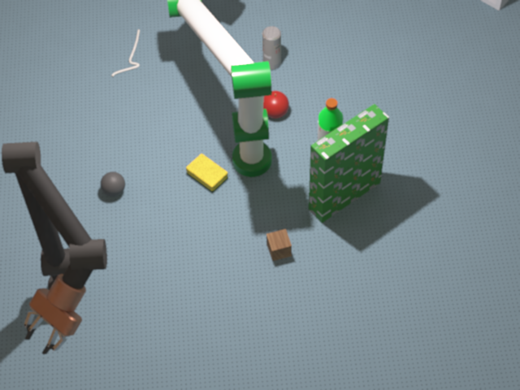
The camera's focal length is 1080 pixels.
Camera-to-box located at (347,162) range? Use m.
2.7 meters.
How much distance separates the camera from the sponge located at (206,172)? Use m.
2.9 meters.
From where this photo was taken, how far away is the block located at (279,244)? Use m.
2.7 meters.
